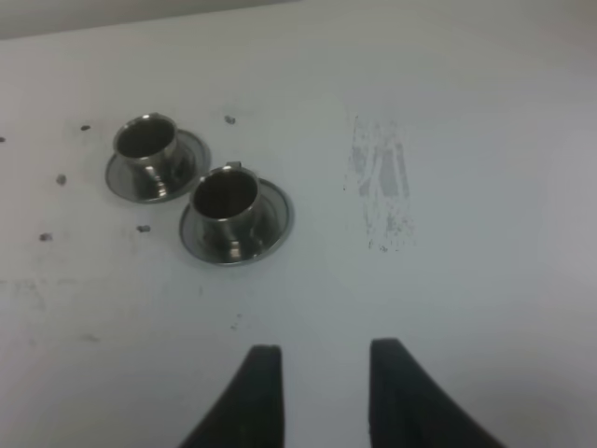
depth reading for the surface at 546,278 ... 415mm.
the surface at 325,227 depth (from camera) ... 471mm.
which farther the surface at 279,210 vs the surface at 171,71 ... The surface at 171,71.
